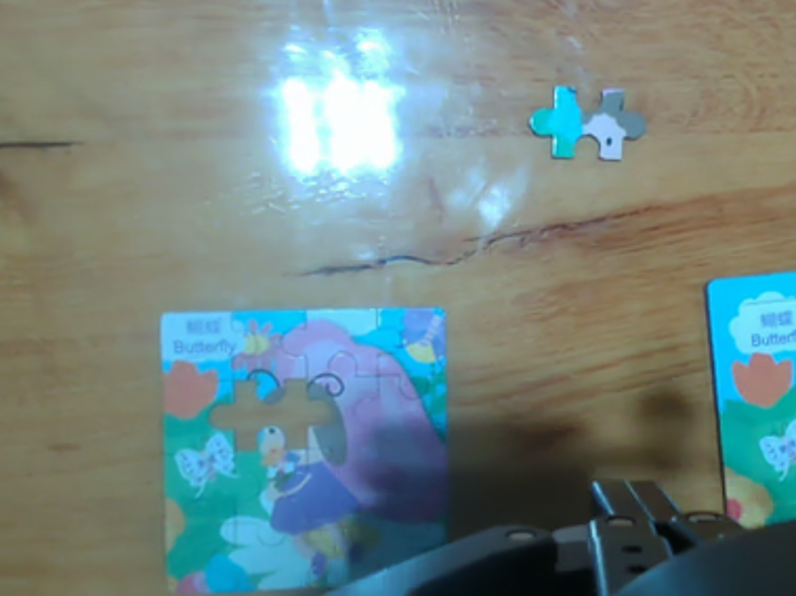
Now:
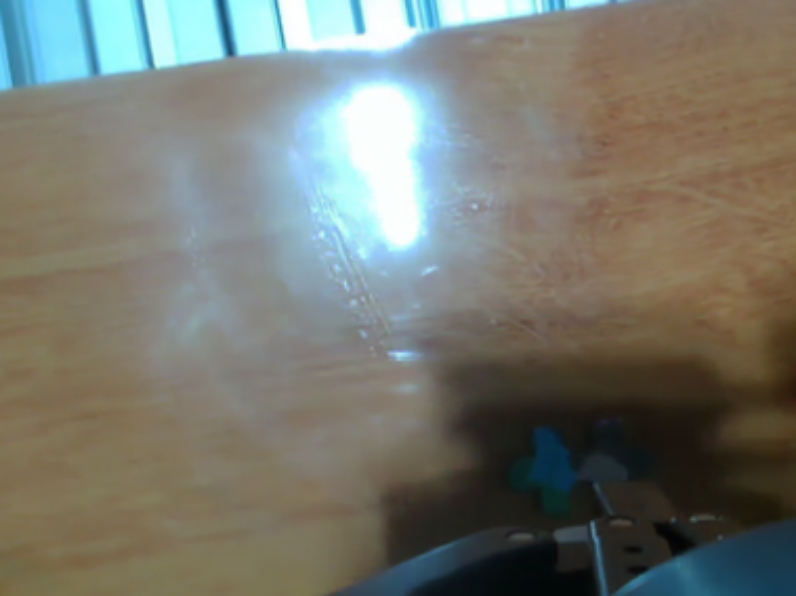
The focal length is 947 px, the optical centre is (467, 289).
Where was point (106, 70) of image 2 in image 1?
out of view
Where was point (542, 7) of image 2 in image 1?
out of view
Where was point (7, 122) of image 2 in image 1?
out of view
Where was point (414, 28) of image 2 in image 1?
out of view
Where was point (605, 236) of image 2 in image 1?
out of view
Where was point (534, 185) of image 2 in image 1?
out of view
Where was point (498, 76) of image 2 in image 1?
out of view
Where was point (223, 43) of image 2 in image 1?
out of view
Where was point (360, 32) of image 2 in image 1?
out of view
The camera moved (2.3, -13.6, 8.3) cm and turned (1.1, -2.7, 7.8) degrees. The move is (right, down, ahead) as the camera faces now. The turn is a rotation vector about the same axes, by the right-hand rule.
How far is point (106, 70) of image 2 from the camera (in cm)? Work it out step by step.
Match in image 1: out of view, so can't triangulate
Depth ≈ 32.9 cm
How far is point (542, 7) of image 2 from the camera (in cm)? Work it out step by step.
Match in image 1: out of view, so can't triangulate
Depth ≈ 33.7 cm
